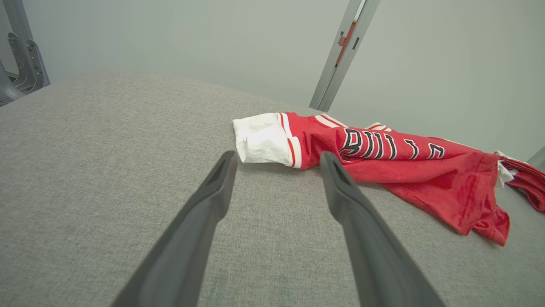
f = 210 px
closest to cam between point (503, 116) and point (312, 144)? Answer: point (312, 144)
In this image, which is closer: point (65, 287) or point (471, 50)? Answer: point (65, 287)
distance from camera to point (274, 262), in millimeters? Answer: 169
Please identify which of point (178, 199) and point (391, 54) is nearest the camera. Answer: point (178, 199)
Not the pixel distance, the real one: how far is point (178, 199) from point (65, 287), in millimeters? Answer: 91
